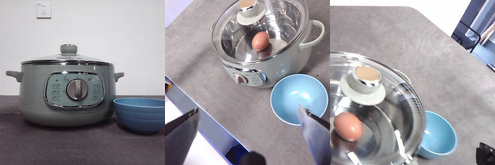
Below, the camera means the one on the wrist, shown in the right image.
Query: Tell me the distance from the viewpoint to the brown egg @ (348, 126). Tell me briefly.
Result: Somewhere near 37.3 cm.
Query: You're trying to reach the brown egg @ (348, 126). Move left or right? Tell me briefly.
Result: Easy: left.
